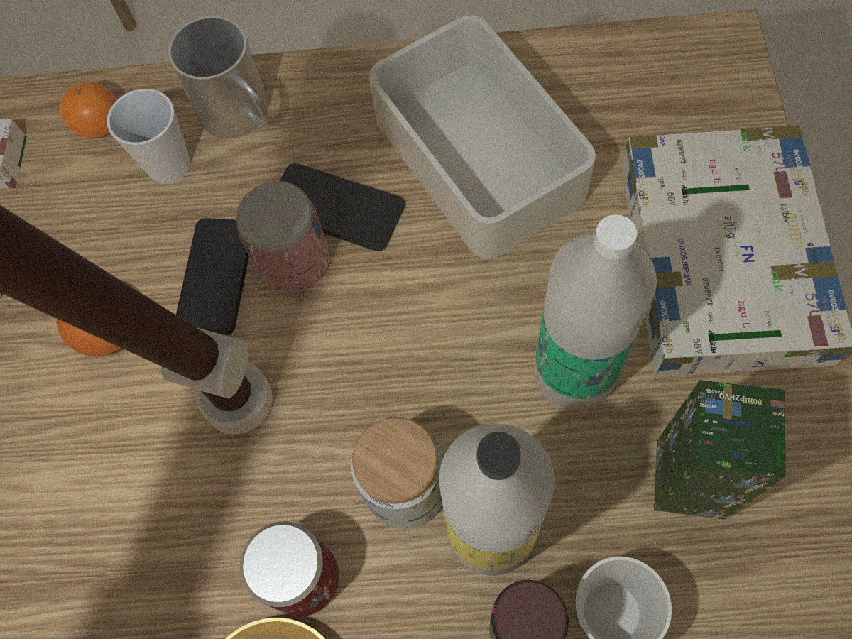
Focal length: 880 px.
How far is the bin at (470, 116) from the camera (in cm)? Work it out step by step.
Physical size ≈ 26.7 cm
Edges: (415, 42), (551, 224)
Size in the image = √((551 - 415)² + (224 - 42)²) = 227 px
Depth = focal length × physical size / size in the image = 880 × 26.7 / 227 = 103.5 cm
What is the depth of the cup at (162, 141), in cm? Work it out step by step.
Physical size ≈ 10.9 cm
Edges: (122, 97), (188, 169)
Size in the image = √((188 - 122)² + (169 - 97)²) = 98 px
Depth = focal length × physical size / size in the image = 880 × 10.9 / 98 = 97.9 cm
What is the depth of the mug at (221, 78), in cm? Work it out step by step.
Physical size ≈ 14.2 cm
Edges: (194, 20), (248, 133)
Size in the image = √((248 - 194)² + (133 - 20)²) = 125 px
Depth = focal length × physical size / size in the image = 880 × 14.2 / 125 = 100.0 cm
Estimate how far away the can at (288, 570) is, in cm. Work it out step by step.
Physical size ≈ 7.2 cm
Edges: (258, 601), (319, 540)
Size in the image = √((319 - 258)² + (601 - 540)²) = 86 px
Depth = focal length × physical size / size in the image = 880 × 7.2 / 86 = 73.7 cm
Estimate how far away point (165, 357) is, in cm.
72.0
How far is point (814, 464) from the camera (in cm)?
89.7
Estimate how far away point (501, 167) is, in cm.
105.0
